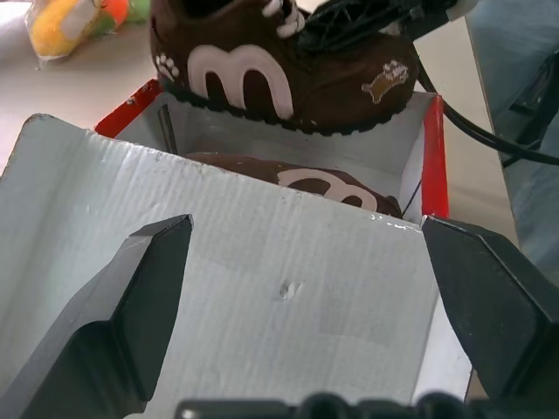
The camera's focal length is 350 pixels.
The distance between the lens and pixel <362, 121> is 8.4 inches.
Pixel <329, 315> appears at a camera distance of 5.6 inches.
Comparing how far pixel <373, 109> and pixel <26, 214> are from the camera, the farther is pixel <373, 109>.
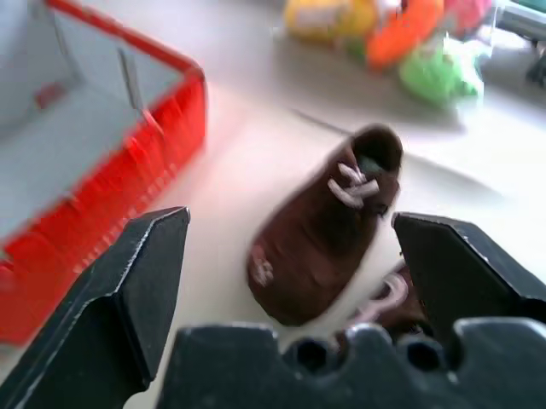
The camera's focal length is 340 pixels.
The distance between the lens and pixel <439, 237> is 3.1 inches.
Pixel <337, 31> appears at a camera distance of 14.9 inches.
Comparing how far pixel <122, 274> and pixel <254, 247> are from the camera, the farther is pixel <254, 247>.
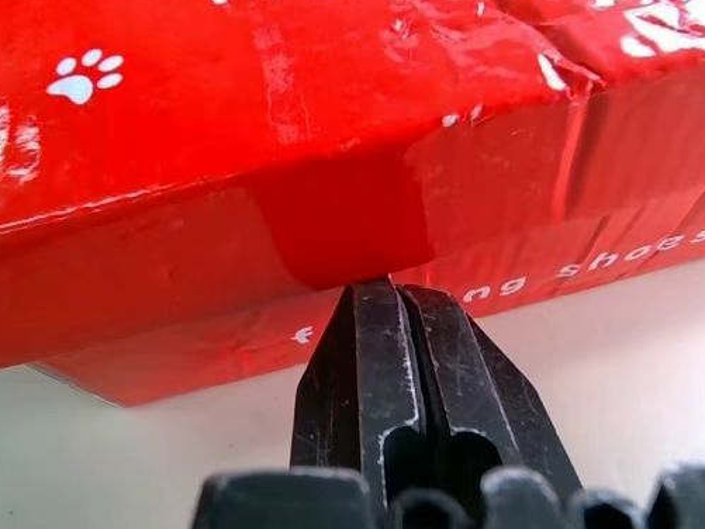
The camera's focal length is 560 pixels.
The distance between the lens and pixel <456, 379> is 2.7 inches.
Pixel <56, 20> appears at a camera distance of 3.3 inches.
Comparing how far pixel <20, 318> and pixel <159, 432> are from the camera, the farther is pixel <159, 432>.
